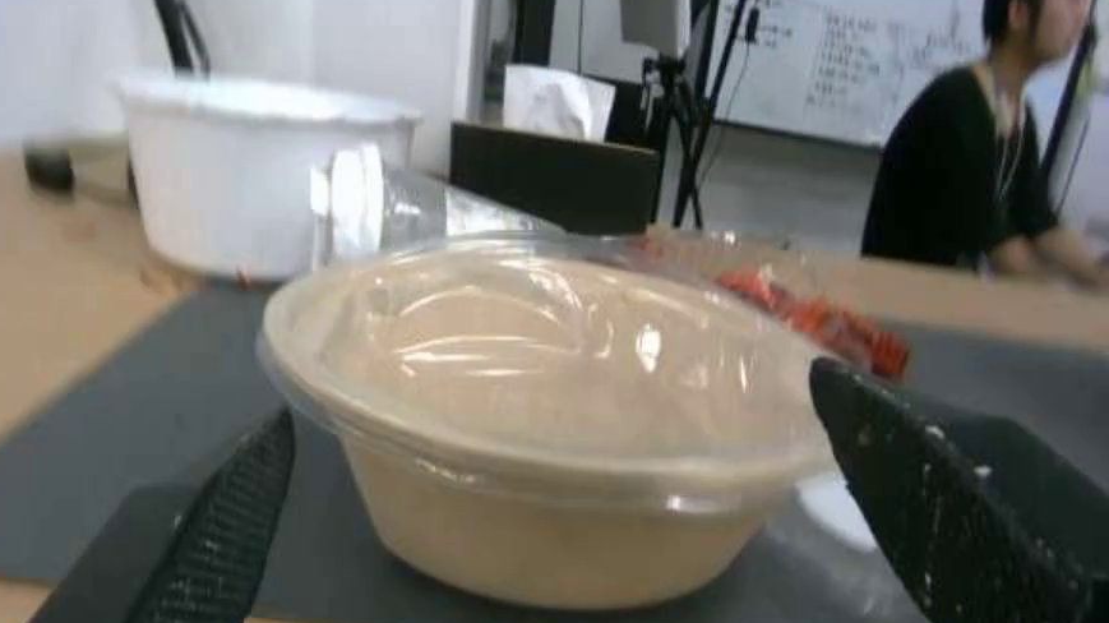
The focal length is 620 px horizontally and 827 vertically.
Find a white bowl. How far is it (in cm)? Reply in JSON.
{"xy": [494, 467], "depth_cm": 15.4}
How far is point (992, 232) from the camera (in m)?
1.64
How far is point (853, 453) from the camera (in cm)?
10.3
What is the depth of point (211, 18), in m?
0.73
